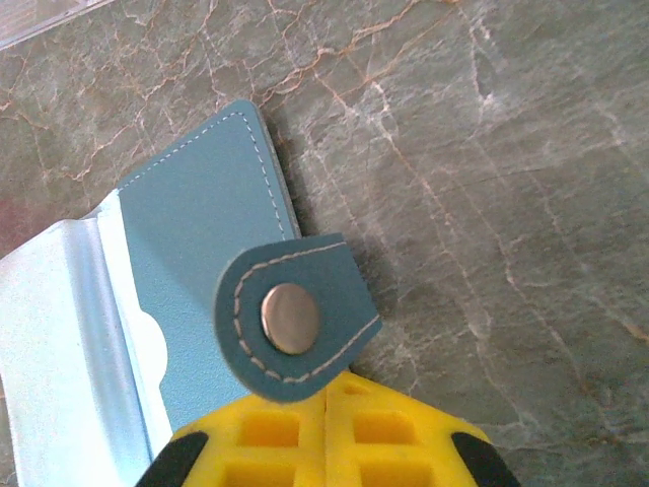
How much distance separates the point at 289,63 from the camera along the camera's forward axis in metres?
0.10

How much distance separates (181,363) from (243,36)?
9.4 cm

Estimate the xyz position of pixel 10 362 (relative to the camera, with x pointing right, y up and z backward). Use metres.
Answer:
(-0.121, -0.047, -0.149)

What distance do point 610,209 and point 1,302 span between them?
0.20 m

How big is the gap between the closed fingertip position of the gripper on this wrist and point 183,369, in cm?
4.5

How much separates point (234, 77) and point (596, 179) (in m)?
0.09

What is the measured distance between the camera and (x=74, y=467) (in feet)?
0.41

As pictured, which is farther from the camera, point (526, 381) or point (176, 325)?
point (176, 325)

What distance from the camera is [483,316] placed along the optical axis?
8.0 cm

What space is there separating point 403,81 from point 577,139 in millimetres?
37

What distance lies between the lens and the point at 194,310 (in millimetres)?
109

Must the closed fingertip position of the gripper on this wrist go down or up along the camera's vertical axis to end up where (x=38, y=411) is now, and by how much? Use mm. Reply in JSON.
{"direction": "down", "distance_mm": 25}

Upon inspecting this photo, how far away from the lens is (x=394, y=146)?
0.294 feet

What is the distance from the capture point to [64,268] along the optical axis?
5.25 inches

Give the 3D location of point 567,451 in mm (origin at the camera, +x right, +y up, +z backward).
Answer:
(44, -39, -73)

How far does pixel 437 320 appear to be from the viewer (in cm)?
8.5

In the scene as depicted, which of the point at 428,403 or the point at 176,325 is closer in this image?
the point at 428,403

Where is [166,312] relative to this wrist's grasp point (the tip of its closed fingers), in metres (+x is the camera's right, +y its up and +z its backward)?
(-0.048, 0.014, -0.022)

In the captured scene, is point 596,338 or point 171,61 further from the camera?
point 171,61

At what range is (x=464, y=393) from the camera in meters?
0.08

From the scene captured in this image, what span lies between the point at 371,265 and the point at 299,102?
4.6 centimetres

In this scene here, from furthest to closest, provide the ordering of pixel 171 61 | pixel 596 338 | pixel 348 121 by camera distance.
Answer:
pixel 171 61, pixel 348 121, pixel 596 338

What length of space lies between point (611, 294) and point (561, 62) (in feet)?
0.14

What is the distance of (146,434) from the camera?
0.393 ft

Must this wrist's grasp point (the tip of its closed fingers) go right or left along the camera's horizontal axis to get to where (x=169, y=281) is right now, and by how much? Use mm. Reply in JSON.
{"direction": "left", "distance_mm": 46}

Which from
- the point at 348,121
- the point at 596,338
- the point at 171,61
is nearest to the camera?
the point at 596,338

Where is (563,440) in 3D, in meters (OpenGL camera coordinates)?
(0.044, -0.037, -0.073)
